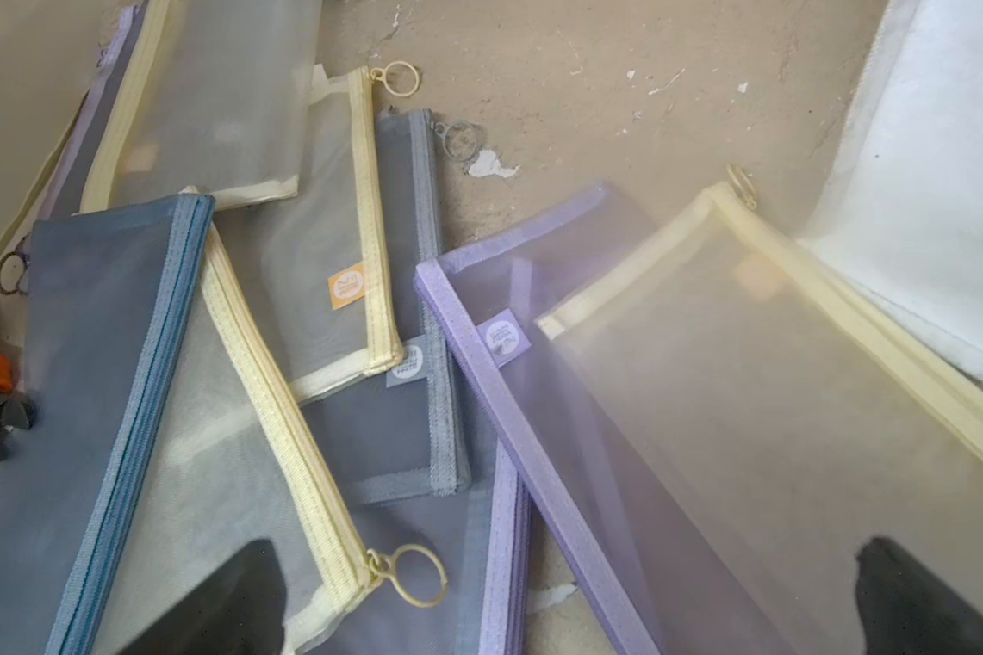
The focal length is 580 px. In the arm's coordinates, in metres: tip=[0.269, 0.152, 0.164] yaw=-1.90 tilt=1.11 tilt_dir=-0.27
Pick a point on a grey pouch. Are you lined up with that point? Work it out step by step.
Grey pouch: at (389, 426)
Where the gripper would land if lowered straight down: (618, 644)
Error right in the picture ≈ -0.094 m
Error up in the picture ≈ 0.074 m
Picture right, in the arm's axes = (cos(yaw), sin(yaw)) = (cos(-1.90), sin(-1.90)) = (-0.323, -0.946)
Picture up, in the arm's axes = (-sin(yaw), cos(yaw)) = (0.946, -0.323)
Move = error right × picture right + error up × picture up = -0.094 × (-0.323, -0.946) + 0.074 × (0.946, -0.323) = (0.100, 0.065) m
New position = tip + move = (0.269, 0.152) + (0.100, 0.065) = (0.369, 0.217) m
Distance to move = √(0.100² + 0.065²) = 0.119 m
Lined up (within 0.02 m)? 0.119 ≥ 0.02, so no
